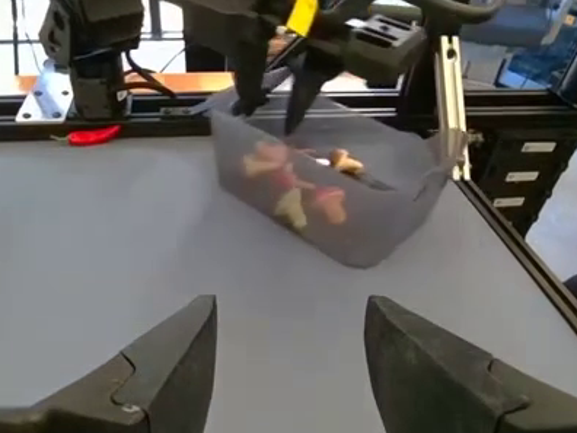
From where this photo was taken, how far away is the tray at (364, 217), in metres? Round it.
Close to 0.34 m.
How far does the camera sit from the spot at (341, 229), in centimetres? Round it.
About 36 cm from the camera.
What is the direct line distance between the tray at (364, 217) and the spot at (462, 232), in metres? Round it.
Roughly 0.13 m.
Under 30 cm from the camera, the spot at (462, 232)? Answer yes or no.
no
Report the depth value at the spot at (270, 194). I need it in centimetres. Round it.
Looks like 39 cm.
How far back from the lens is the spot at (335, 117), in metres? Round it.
Depth: 0.45 m.
